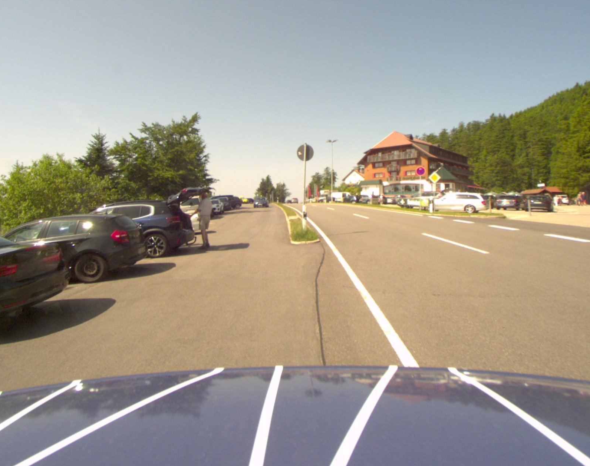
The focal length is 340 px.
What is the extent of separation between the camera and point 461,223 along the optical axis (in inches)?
630

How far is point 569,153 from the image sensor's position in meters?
71.1

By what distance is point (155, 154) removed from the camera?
92.6 feet

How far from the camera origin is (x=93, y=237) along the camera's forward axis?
22.3ft

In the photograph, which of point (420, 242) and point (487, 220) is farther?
point (487, 220)

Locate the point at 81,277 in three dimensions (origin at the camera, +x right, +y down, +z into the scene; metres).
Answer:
(-4.27, 0.88, 6.64)

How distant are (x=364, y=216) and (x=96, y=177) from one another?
18968 millimetres

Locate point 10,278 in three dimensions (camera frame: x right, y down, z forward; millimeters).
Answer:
(-3485, 556, 4037)

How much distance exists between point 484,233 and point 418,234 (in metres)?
2.27

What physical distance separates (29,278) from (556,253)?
10655 millimetres

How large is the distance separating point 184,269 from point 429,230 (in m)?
9.76

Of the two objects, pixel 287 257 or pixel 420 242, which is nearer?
pixel 287 257

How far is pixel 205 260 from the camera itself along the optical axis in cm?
951

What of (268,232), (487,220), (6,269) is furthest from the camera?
(487,220)

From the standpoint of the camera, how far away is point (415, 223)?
660 inches

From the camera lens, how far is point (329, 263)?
8.30 metres

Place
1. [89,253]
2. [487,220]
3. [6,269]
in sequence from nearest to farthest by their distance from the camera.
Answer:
[6,269], [89,253], [487,220]

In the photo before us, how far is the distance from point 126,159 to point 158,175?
372 centimetres

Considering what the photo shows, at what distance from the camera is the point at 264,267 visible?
26.3 feet

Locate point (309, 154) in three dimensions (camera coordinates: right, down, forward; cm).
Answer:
(48, -283, 1182)

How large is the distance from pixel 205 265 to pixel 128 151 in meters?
23.2

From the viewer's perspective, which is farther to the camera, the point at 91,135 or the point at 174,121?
the point at 174,121

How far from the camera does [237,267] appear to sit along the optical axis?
8284mm
